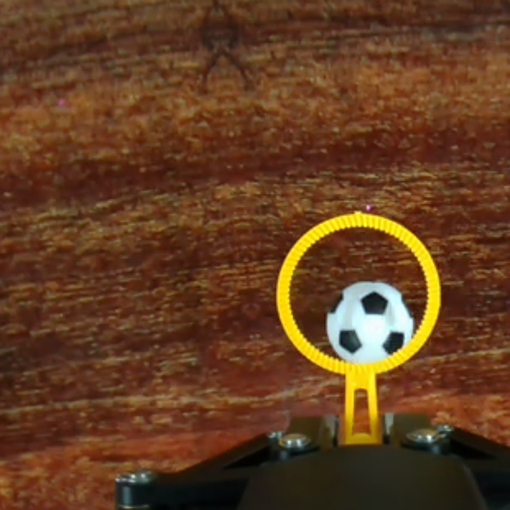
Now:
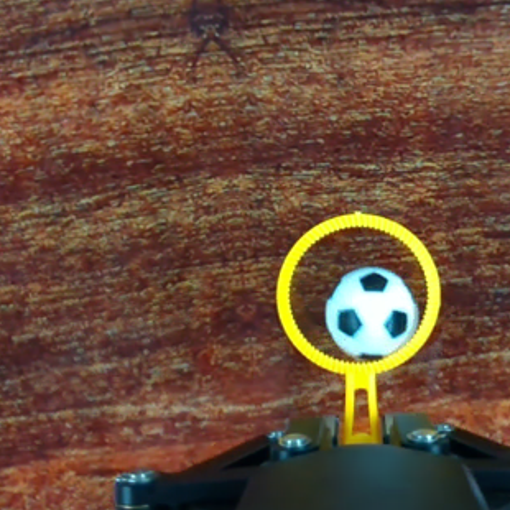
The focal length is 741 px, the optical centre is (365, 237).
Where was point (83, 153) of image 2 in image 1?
[98, 160]
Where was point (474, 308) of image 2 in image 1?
[465, 309]
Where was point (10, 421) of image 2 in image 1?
[27, 410]
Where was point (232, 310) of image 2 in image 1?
[238, 308]
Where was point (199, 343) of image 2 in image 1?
[207, 338]
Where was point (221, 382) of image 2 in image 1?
[227, 375]
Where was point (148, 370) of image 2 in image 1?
[159, 364]
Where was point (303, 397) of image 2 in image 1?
[304, 390]
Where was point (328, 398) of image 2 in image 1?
[327, 391]
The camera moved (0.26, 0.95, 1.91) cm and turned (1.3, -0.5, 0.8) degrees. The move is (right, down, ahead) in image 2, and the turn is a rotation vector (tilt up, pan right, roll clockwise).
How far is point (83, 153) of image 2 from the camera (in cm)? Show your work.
Match in image 1: (98, 160)
Lens distortion: small
With the camera's turn undone = (98, 160) rotated by (-1.3, 0.5, -0.8) degrees = (105, 181)
Parallax in y = 181 - 153 = 28 px
Pixels from centre = 181 - 237 = -56 px
Depth = (focal length × move down - pixels from centre × move ahead) / parallax = (741 × 0.95 - (-56) × 1.91) / 28 = (703.95 - (-106.96)) / 28 = 810.91 / 28 = 29.0 cm
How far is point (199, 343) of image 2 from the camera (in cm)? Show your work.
Match in image 1: (207, 338)
Lens distortion: small
With the camera's turn undone = (207, 338) rotated by (-1.3, 0.5, -0.8) degrees = (215, 357)
Parallax in x = 215 - 199 = 16 px
Pixels from centre = 215 - 365 = -150 px
Depth = (focal length × move right - pixels from centre × move ahead) / parallax = (741 × 0.26 - (-150) × 1.91) / 16 = (192.66 - (-286.5)) / 16 = 479.16 / 16 = 29.9 cm
